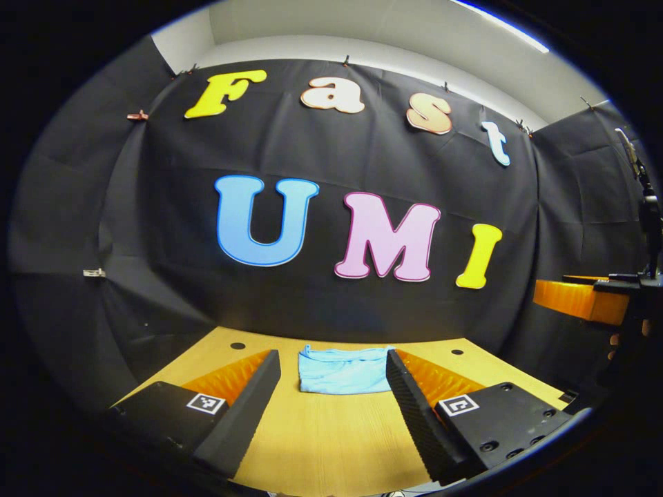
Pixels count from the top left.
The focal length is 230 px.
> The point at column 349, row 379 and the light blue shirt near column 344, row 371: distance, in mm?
53
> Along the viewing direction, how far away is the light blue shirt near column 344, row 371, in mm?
609
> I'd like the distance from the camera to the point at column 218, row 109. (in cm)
61.9
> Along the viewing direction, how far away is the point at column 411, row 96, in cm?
66.7
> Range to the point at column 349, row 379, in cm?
55.8
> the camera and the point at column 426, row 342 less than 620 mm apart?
No
